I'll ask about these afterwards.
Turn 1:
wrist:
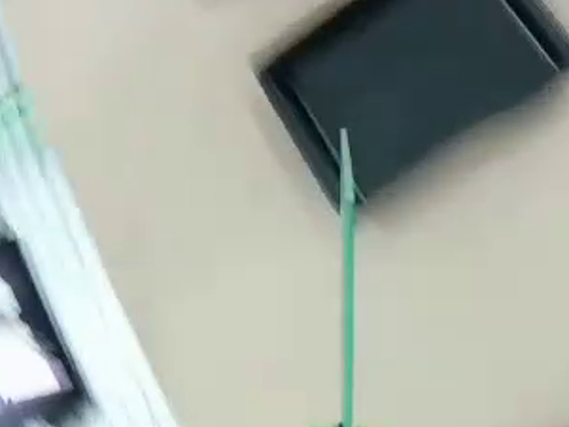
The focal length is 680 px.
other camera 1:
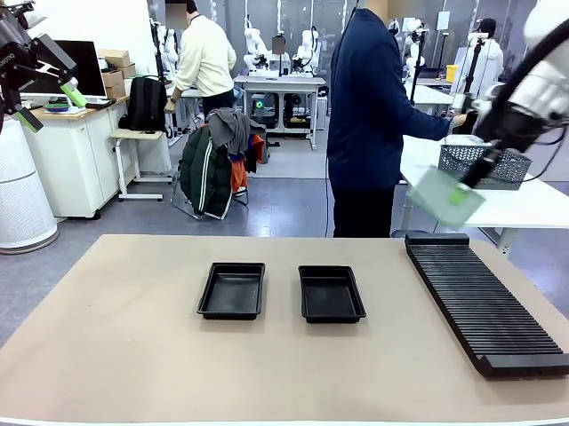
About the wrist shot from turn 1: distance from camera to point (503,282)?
About 42.4 cm

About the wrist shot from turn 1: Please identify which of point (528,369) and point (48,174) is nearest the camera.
Point (528,369)

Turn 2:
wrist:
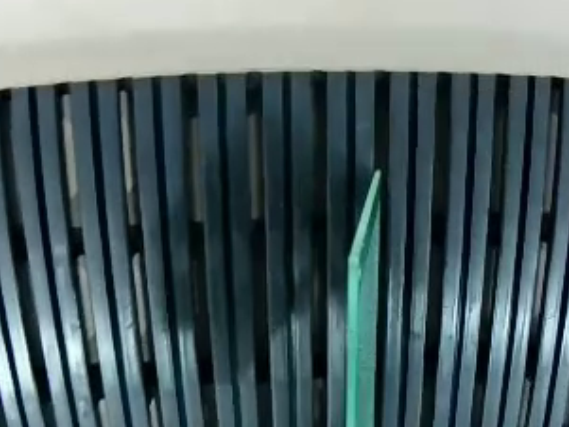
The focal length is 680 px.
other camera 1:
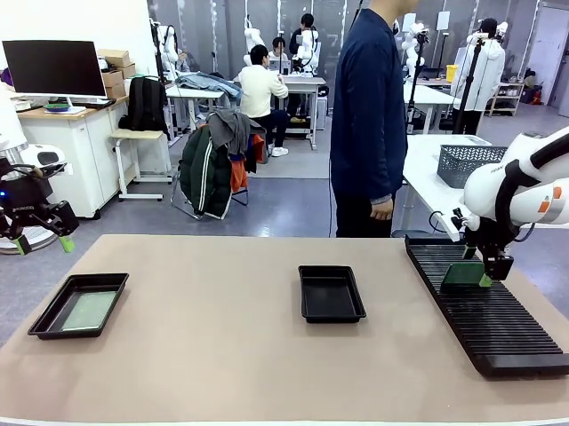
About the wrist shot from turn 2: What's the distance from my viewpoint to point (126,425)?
About 19.0 cm

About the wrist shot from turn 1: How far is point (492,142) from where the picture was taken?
About 44.0 cm

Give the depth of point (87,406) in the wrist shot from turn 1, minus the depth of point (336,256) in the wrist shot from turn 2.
54.3 cm

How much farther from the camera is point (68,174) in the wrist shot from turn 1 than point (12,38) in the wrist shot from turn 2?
41.0 cm

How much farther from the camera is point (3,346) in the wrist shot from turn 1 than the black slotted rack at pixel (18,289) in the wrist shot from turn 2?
53.3 cm

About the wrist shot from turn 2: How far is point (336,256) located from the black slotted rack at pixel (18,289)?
About 8.8 cm

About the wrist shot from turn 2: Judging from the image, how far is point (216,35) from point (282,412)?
About 10.9 cm

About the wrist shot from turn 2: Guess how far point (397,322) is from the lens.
About 18.5 cm

